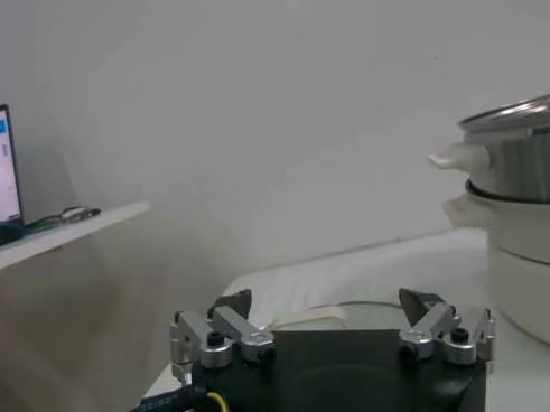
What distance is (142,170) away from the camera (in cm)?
80.5

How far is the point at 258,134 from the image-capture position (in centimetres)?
73.7

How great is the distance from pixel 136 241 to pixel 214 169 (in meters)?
0.25

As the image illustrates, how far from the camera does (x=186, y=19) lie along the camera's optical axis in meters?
0.72

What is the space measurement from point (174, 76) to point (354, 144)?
38.2 cm

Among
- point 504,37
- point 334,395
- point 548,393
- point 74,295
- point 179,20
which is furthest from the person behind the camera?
point 74,295

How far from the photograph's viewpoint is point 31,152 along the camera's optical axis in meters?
0.85

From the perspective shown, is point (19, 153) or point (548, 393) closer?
point (548, 393)

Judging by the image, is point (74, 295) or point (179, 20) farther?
point (74, 295)

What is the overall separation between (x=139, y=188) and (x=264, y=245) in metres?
0.30

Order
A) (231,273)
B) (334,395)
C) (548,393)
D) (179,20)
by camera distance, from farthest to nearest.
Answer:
1. (231,273)
2. (179,20)
3. (548,393)
4. (334,395)

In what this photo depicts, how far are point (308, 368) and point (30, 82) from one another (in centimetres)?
91.2

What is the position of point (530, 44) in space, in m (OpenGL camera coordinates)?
(0.444, 0.282, -0.600)

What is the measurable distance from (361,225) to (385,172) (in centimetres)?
11.6

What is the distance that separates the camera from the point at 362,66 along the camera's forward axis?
0.67 meters

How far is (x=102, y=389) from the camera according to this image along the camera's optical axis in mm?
948

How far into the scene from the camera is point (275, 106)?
719mm

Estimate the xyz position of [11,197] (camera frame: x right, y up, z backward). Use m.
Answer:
(-0.511, 0.016, -0.758)

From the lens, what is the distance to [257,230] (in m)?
0.78

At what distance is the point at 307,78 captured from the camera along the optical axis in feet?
2.28

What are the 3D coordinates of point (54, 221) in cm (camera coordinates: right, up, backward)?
(-36.7, -2.5, -64.4)

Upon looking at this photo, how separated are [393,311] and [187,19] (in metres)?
0.64

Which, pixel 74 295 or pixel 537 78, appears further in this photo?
pixel 74 295
